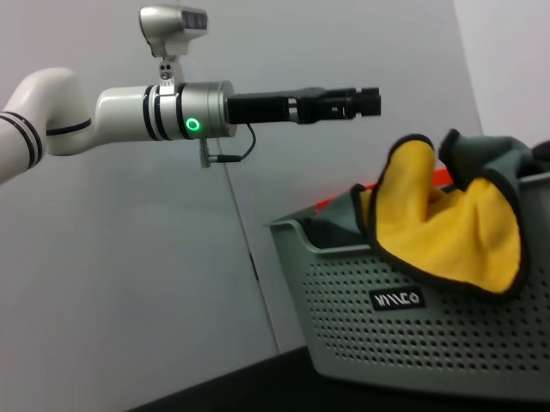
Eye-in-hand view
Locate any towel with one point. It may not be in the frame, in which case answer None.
(447,223)
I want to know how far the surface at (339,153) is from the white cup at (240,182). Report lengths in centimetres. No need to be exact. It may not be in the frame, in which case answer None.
None
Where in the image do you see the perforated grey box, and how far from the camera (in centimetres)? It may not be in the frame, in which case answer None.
(412,344), 49 centimetres
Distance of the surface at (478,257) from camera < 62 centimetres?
Yes
